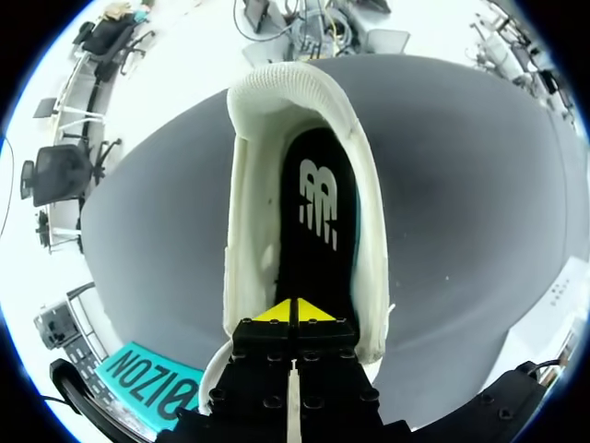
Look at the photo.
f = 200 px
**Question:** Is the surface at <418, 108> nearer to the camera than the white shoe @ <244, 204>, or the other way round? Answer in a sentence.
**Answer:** It's the white shoe @ <244, 204>.

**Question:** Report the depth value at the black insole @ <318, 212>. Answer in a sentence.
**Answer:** It's about 14.1 cm away.

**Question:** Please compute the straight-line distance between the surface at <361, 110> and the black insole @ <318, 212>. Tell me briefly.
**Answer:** 10.7 cm

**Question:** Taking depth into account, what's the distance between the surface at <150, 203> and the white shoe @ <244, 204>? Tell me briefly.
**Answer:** Around 19.5 cm.

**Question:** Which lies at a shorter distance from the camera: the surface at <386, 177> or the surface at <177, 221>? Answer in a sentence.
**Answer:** It's the surface at <386, 177>.

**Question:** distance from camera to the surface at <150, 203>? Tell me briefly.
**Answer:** 20.8 cm, roughly.

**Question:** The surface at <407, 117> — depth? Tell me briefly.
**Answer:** Roughly 14.2 cm.

